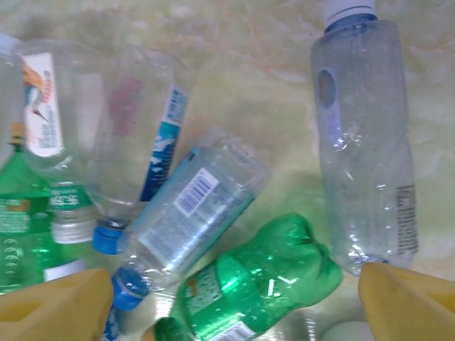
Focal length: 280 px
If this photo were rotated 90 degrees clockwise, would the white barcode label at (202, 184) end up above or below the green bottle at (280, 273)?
above
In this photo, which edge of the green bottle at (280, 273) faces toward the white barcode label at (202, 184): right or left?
left
